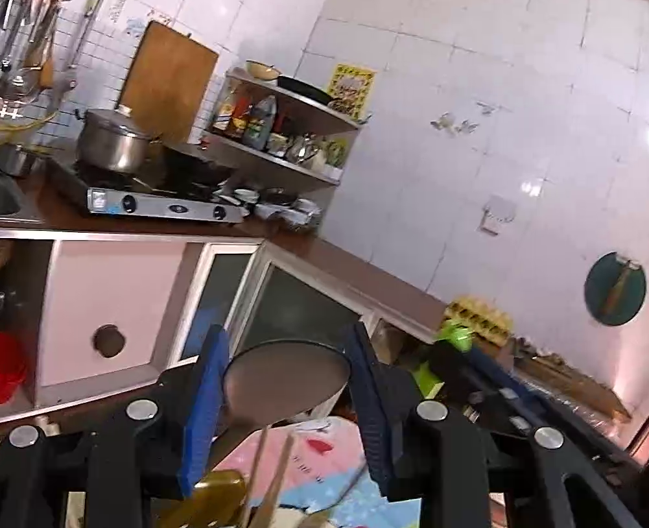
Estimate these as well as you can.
> How far is point <71, 289> located from point <15, 176> (centimeters)? Round it.
approximately 44 centimetres
> Using depth, how far is point <212, 162> from point <229, 69> (centimeters)? Round it.
approximately 72 centimetres
> I'm trying to figure out if point <15, 176> or point <544, 346> is closer to the camera. Which?
point <15, 176>
> How far into the scene is point <324, 15>, counting from the camera (centimeters)? Round it.
approximately 211 centimetres
> Depth to point <394, 0>, please. In centimeters, please. Round it.
approximately 192 centimetres
> How far from the camera would you say point <71, 289> is (centimeters)? Round it.
approximately 99 centimetres
> Tell me if point <212, 162> is beyond 100 centimetres from the camera.
yes
